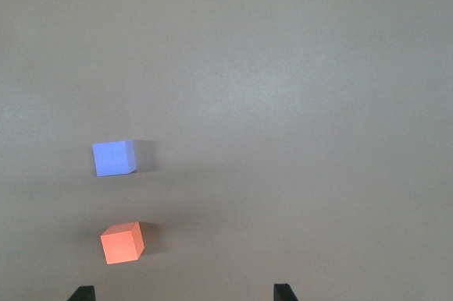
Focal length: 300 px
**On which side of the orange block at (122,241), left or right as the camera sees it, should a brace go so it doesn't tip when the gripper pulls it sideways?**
right

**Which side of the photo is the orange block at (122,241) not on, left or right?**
right

